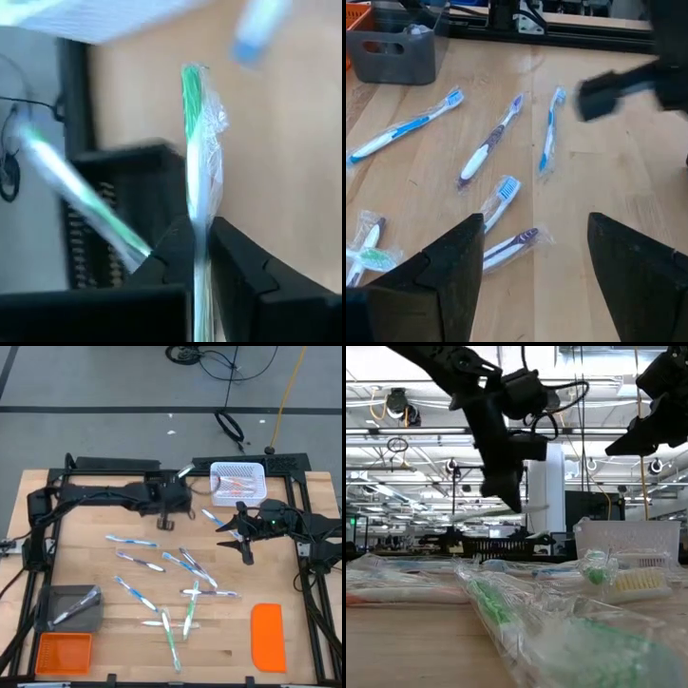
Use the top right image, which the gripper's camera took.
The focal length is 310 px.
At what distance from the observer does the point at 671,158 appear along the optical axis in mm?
398

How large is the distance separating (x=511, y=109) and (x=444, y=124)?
9.6 cm

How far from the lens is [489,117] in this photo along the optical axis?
42.9 cm

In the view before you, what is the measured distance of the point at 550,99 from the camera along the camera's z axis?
0.47 metres

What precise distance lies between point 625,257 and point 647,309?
13 millimetres

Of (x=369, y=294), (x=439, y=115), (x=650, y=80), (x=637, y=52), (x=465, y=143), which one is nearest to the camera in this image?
(x=369, y=294)

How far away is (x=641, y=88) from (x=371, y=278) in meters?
0.26

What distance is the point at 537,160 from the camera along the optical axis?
14.82 inches

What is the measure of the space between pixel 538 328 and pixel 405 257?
13.0 cm

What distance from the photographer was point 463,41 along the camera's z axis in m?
0.60

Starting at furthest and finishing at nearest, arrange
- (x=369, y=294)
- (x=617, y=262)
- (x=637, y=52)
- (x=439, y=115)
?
(x=637, y=52)
(x=439, y=115)
(x=617, y=262)
(x=369, y=294)

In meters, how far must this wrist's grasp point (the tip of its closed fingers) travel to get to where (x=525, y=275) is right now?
0.18

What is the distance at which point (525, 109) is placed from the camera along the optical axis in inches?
17.69

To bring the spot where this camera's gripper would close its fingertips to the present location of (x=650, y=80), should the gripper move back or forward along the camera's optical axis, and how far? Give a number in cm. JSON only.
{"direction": "forward", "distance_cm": 11.2}

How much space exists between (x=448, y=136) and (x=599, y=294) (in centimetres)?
25.4

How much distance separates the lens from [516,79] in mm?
510

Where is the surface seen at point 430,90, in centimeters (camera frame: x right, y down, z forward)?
(-13.2, -12.2, 46.4)

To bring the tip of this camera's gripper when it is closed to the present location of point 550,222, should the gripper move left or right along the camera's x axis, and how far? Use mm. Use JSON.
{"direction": "right", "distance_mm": 27}

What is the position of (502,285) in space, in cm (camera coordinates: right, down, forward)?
(-1.3, 9.8, 26.2)

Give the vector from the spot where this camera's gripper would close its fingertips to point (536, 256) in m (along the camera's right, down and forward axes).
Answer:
(0.011, 0.059, 0.175)

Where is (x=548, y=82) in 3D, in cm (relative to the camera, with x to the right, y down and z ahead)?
(5.2, -14.6, 51.0)

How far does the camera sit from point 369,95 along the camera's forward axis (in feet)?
1.45

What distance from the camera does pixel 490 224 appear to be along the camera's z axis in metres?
0.30

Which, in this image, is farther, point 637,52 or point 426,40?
point 637,52

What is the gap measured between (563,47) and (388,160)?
0.42 metres

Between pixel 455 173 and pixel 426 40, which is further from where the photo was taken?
pixel 426 40
